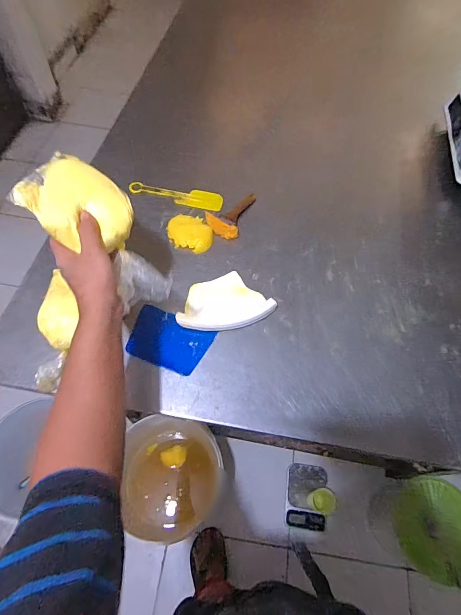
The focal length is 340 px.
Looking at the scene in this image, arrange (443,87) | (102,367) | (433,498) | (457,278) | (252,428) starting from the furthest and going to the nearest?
(443,87) → (433,498) → (457,278) → (252,428) → (102,367)

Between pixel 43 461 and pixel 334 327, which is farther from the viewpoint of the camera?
pixel 334 327

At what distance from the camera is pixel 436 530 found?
106.2cm

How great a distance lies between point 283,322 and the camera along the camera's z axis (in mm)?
579

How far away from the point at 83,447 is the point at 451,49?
213.8cm

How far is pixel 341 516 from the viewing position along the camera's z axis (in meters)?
1.189

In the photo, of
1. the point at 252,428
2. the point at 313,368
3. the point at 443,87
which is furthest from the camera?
the point at 443,87

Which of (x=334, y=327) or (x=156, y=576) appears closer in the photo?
(x=334, y=327)

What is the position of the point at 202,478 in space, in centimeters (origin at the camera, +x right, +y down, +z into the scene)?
(-10.3, 61.7, 121.3)

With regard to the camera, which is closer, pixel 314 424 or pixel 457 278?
pixel 314 424

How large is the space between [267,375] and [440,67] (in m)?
1.878

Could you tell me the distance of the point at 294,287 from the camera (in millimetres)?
617

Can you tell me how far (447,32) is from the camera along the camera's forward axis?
152.8 cm

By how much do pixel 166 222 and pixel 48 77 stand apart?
214.6 cm

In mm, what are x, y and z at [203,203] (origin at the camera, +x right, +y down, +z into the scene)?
(-57, -217, 699)

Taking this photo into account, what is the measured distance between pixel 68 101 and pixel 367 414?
267.0 centimetres

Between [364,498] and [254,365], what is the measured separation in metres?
0.982

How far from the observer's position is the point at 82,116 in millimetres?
2351

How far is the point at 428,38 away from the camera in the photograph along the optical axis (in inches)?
62.19

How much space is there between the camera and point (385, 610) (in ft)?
3.602

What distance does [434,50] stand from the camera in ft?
5.175

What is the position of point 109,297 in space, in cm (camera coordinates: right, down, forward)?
(-13.3, -1.1, 36.8)

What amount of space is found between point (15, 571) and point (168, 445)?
995mm
